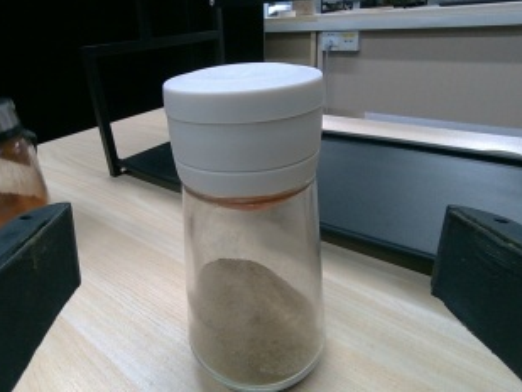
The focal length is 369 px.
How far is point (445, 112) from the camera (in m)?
1.445
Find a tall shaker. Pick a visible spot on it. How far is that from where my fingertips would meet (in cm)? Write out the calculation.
Where the fingertips would meet: pixel (248, 210), depth ≈ 11.2 cm
Tall shaker: pixel (245, 222), depth ≈ 13.6 cm
Ahead = object depth - fingertip depth = 13.6 - 11.2 = 2.4 cm
Right of the fingertips ≈ 0.1 cm
Down from the fingertips ≈ 0.6 cm
Distance = sqrt(ahead^2 + right^2 + down^2) = sqrt(2.4^2 + 0.1^2 + 0.6^2) = 2.5 cm
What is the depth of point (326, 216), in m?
0.301
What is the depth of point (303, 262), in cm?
15.1
